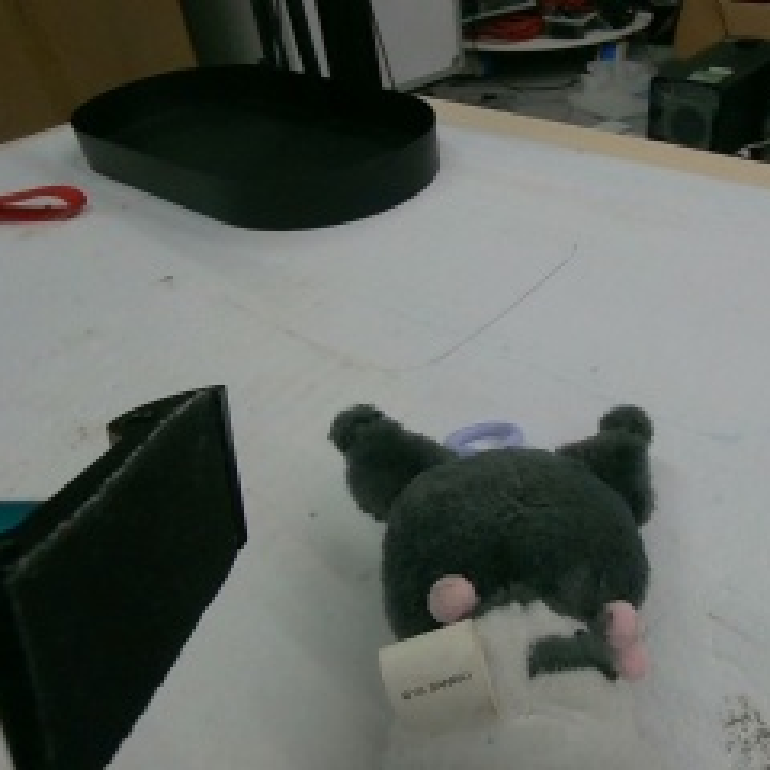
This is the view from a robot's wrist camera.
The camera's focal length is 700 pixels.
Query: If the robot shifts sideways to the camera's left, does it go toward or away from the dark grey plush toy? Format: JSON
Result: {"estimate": "away from"}
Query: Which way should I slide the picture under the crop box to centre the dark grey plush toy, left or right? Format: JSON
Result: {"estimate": "left"}
